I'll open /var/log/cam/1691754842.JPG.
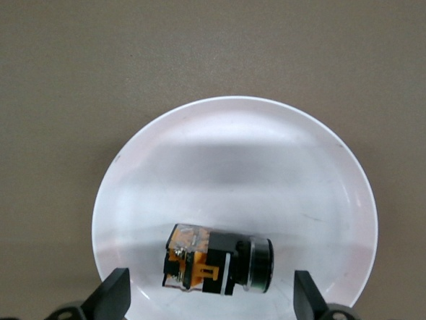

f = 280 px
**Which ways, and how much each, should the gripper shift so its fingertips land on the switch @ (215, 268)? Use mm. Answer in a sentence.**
It's 1 millimetre to the right, 4 millimetres up and 3 millimetres forward.

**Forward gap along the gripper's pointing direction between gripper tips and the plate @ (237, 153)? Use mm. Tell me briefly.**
The plate @ (237, 153): 30 millimetres.

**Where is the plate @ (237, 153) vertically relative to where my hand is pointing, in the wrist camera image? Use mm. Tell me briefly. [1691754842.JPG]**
Jog 71 millimetres up.

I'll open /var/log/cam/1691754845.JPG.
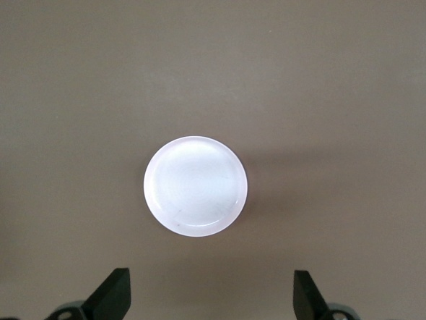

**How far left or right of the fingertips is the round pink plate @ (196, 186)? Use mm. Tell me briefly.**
Looks like 52 millimetres to the left.

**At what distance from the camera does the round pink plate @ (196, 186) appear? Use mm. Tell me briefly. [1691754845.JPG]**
Estimated at 517 millimetres.

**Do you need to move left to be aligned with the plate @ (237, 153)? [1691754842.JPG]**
No

